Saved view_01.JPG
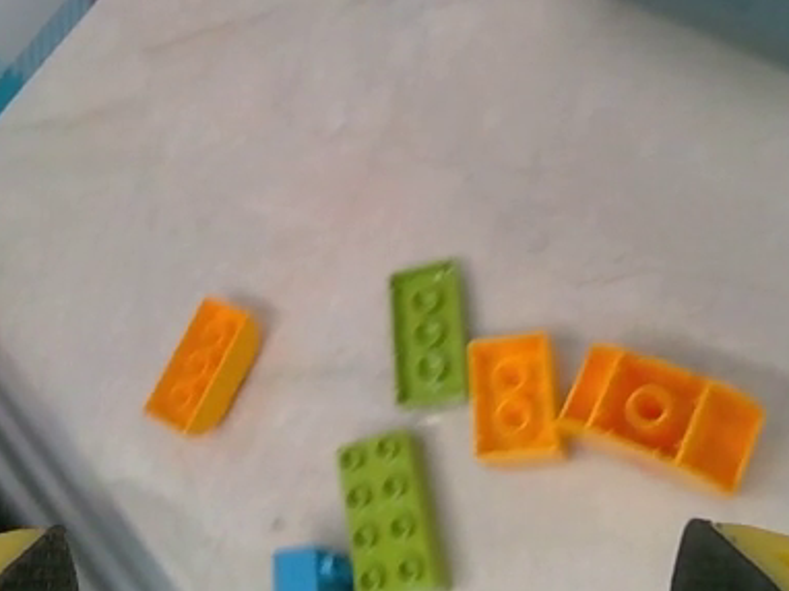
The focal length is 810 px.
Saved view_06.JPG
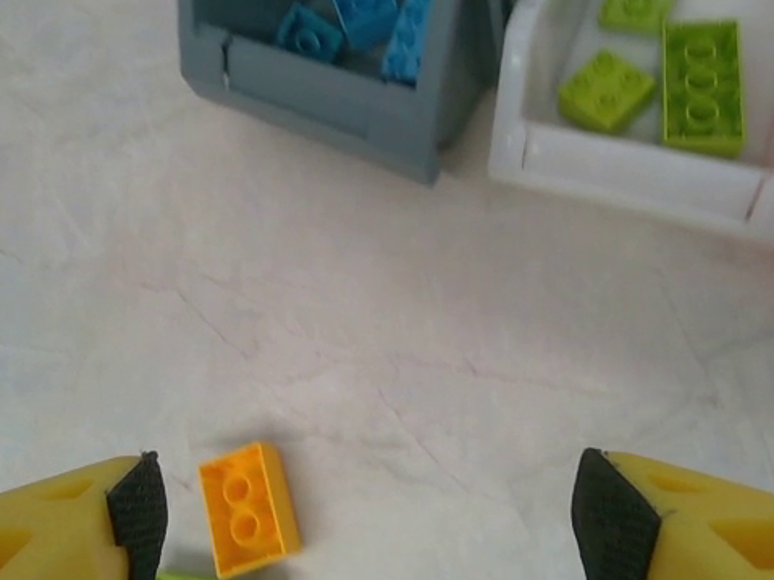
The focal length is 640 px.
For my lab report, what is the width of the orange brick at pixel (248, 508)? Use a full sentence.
The estimated width of the orange brick at pixel (248, 508) is 3.6 centimetres.
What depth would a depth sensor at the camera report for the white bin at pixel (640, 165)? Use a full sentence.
The white bin at pixel (640, 165) sits 25.4 centimetres from the camera.
